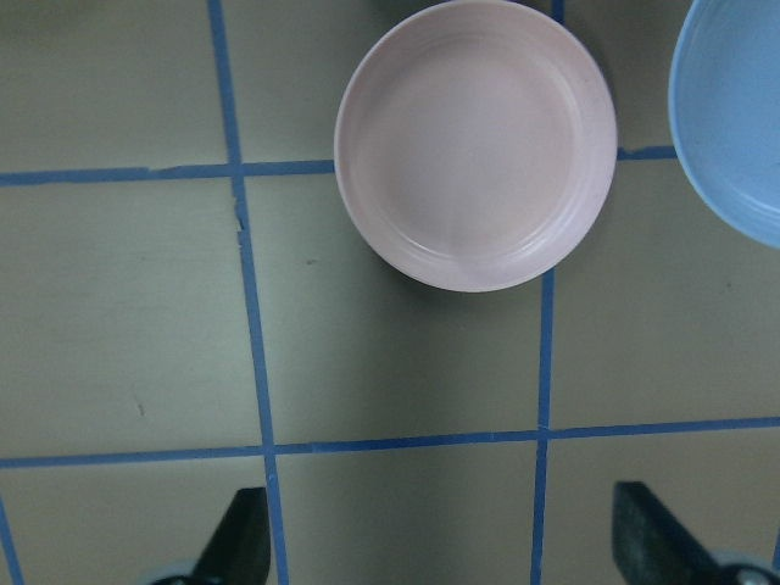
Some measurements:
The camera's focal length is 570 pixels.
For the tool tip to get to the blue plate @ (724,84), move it 22.7 cm right, 18.1 cm up and 27.5 cm forward.
